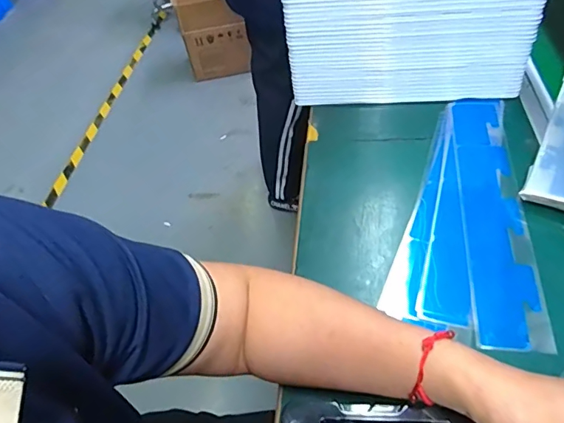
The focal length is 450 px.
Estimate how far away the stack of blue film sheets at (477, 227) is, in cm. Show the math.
Edges: (450, 102), (504, 350)
Real span ≈ 29.6 cm
Apparent span = √((504 - 450)² + (350 - 102)²) = 254 px
Distance = focal length × real span / apparent span = 450 × 29.6 / 254 = 52.4 cm
